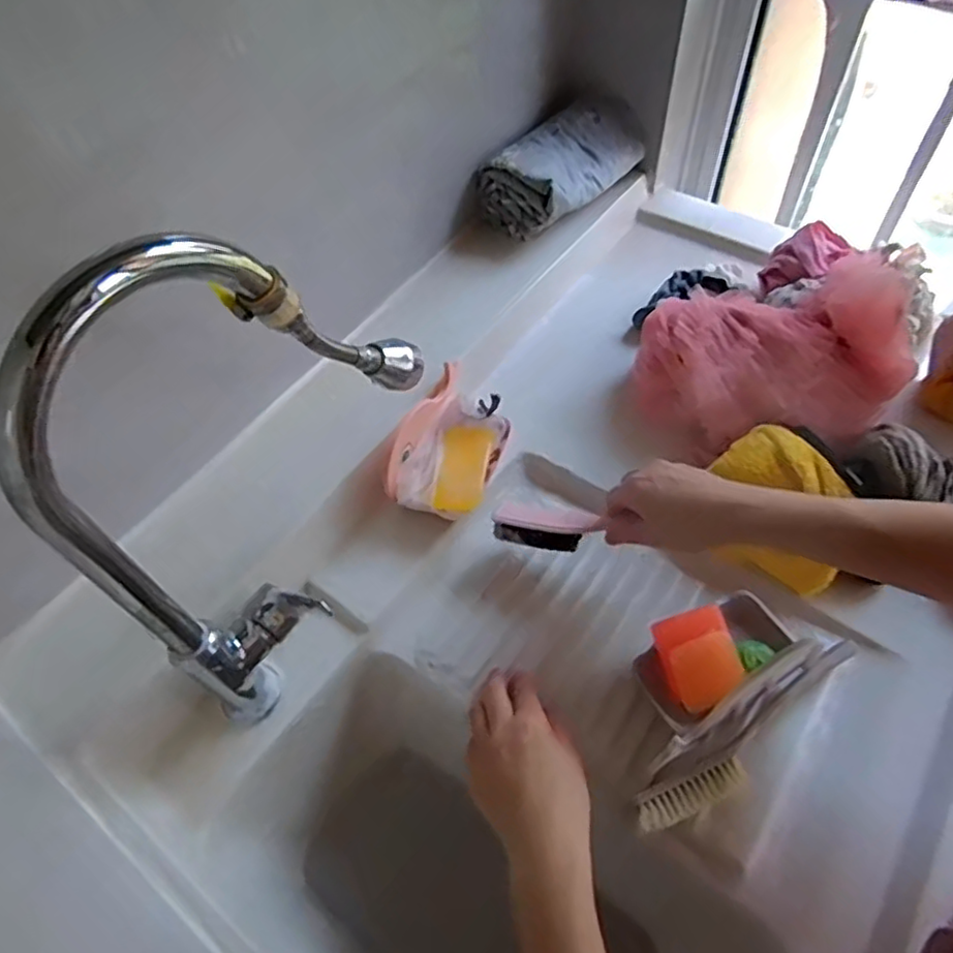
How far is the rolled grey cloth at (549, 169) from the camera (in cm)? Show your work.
Edges: (485, 217), (633, 117)
Real size ≈ 21.8 cm
Size in the image = √((633 - 485)² + (217 - 117)²) = 179 px
Focal length ≈ 670 px
Depth = focal length × real size / size in the image = 670 × 21.8 / 179 = 81.6 cm
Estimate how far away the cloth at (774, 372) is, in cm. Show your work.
Edges: (636, 399), (910, 333)
Real size ≈ 27.4 cm
Size in the image = √((910 - 636)² + (399 - 333)²) = 282 px
Depth = focal length × real size / size in the image = 670 × 27.4 / 282 = 65.1 cm
